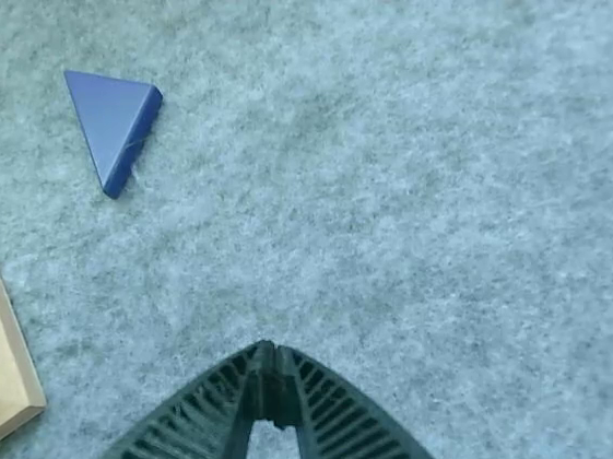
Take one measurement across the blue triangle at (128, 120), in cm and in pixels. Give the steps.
True size ≈ 3.0 cm
Edges: (84, 136), (158, 111)
Size in pixels = sqrt((158 - 84)^2 + (136 - 111)^2) = 78 px
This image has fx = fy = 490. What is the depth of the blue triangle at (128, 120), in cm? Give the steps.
Distance = focal length * true size / size in pixels = 490 * 3.0 / 78 = 18.8 cm
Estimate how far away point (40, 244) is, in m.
0.19
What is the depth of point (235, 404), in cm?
10.1
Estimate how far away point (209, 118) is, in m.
0.19
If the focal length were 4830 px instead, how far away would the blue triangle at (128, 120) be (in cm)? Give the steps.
Distance = focal length * true size / size in pixels = 4830 * 3.0 / 78 = 185.8 cm
